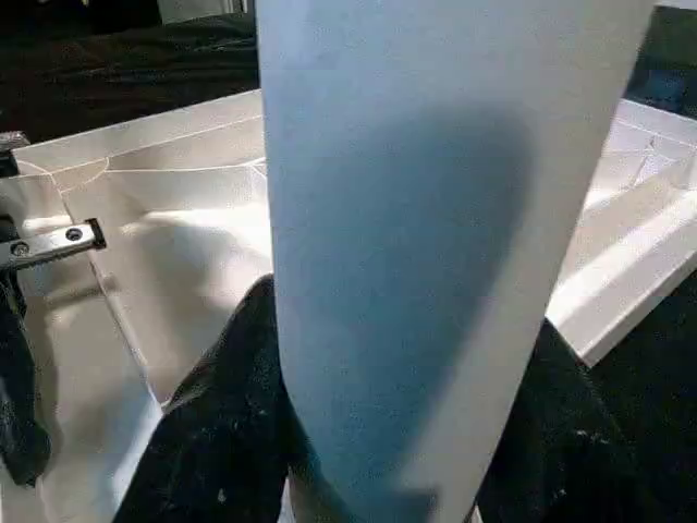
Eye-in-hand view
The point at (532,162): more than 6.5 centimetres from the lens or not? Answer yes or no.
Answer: No
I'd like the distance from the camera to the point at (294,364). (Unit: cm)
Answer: 6.8 centimetres
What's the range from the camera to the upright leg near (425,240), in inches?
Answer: 2.0 inches
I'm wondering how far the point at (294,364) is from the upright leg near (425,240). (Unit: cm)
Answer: 3.1 centimetres
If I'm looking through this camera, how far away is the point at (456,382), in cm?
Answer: 6.2 centimetres
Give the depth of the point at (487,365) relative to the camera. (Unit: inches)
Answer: 2.5 inches
